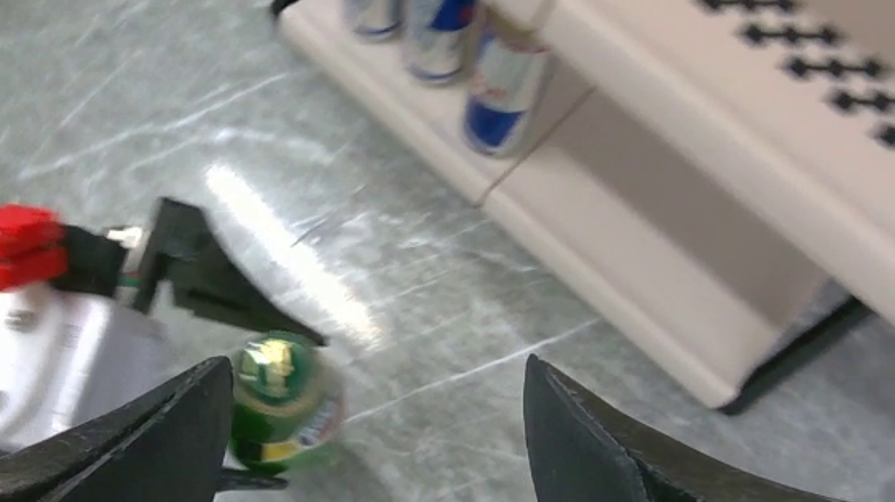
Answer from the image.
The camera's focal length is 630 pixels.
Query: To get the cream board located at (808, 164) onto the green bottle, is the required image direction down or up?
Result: Down.
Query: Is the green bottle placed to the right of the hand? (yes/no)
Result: No.
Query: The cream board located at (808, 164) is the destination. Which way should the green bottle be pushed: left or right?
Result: Right.
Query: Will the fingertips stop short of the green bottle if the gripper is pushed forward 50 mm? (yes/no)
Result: No.
